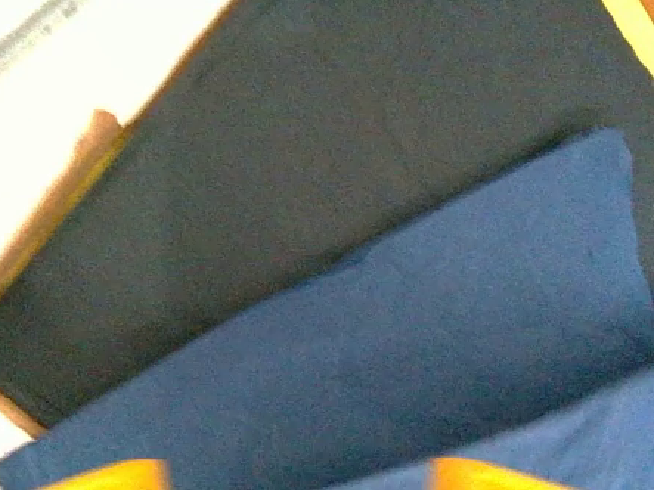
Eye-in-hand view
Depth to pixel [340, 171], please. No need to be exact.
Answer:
approx. 16 cm
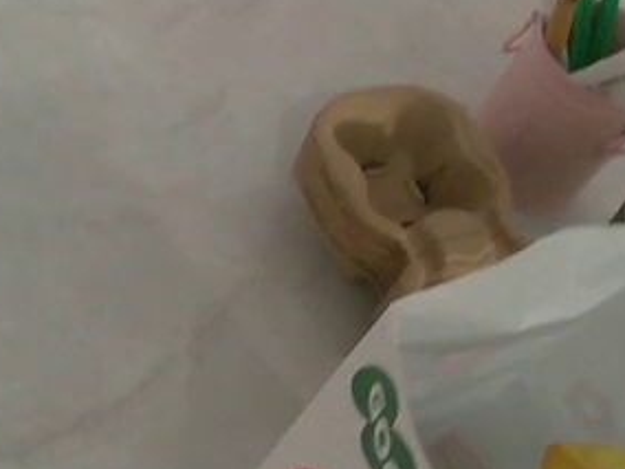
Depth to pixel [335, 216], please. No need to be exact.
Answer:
approx. 48 cm
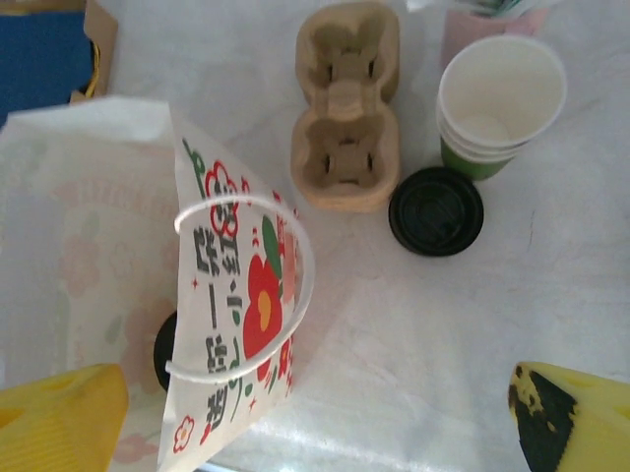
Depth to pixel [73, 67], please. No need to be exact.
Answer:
approx. 53 cm
